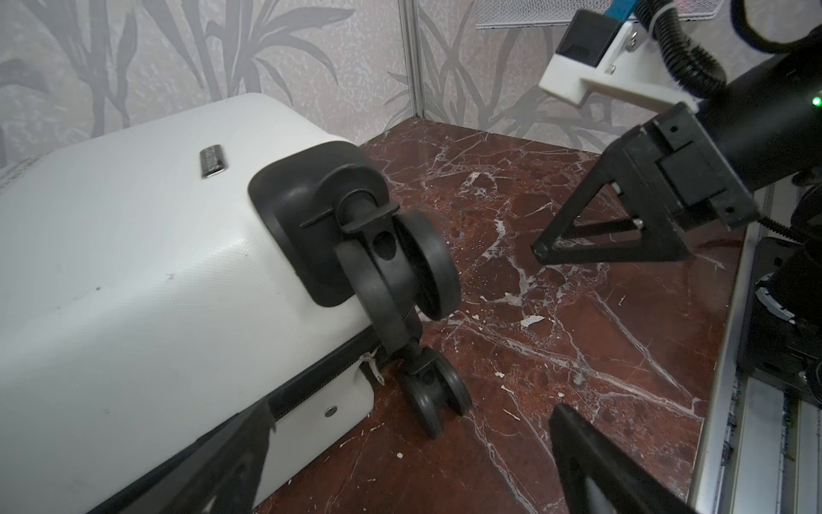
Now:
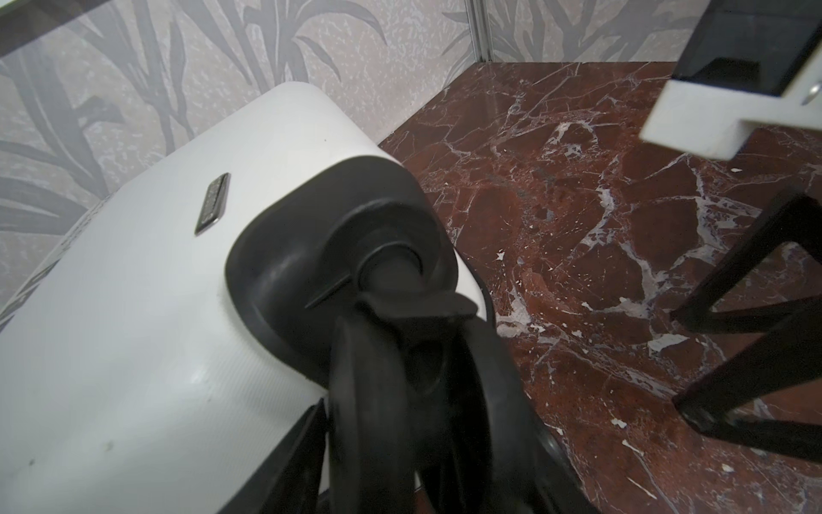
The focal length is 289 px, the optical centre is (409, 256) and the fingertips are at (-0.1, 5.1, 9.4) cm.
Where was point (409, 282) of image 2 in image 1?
[373, 210]
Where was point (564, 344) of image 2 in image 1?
[466, 324]
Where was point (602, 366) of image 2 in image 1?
[491, 337]
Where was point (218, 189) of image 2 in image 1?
[215, 153]
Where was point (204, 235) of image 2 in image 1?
[213, 177]
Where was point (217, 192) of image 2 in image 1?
[215, 155]
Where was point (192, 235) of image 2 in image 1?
[199, 178]
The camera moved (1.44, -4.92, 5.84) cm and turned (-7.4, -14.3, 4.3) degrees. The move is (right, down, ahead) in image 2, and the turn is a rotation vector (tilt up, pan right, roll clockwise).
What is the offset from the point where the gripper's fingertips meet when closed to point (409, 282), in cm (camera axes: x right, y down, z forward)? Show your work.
Same point in image 1: (373, 210)
Lens distortion: small
Without the rotation = (373, 210) rotated by (7.4, 14.3, -4.3) degrees = (441, 171)
Parallax in y = 171 − 282 = -111 px
Pixels from centre = 171 − 256 = -85 px
Depth = (focal length × move down − pixels from centre × move ahead) ÷ parallax = (289 × (-4.92) − (-85) × 5.84) ÷ (-111) = (-1421.88 − (-496.4)) ÷ (-111) = -925.48 ÷ (-111) = 8.3 cm
Right of the camera = (x − centre x) × depth ÷ focal length = (409 − 409) × 8.3 ÷ 289 = 0.0 cm
Down from the camera = (y − centre y) × depth ÷ focal length = (282 − 256) × 8.3 ÷ 289 = 0.7 cm
From the fingertips = (right, down, depth) − fingertips = (0.0, 0.7, 8.3) − (-0.1, 5.1, 9.4) = (0.1, -4.4, -1.1) cm
Is that point where the fingertips would close? no
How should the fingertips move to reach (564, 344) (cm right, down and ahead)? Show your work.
Same point in image 1: (466, 324)
Lens distortion: small
Without the rotation = (466, 324) rotated by (7.4, 14.3, -4.3) degrees = (548, 282)
Parallax in y = 282 − 344 = -62 px
Pixels from centre = 282 − 256 = 26 px
Depth = (focal length × move down − pixels from centre × move ahead) ÷ parallax = (289 × (-4.92) − 26 × 5.84) ÷ (-62) = (-1421.88 − 151.84) ÷ (-62) = -1573.72 ÷ (-62) = 25.4 cm
Right of the camera ≈ 13.6 cm
Down from the camera ≈ 7.2 cm
From the fingertips = (right, down, depth) − fingertips = (13.6, 7.2, 25.4) − (-0.1, 5.1, 9.4) = (13.7, 2.1, 16.0) cm
Is that point where the fingertips would close? no
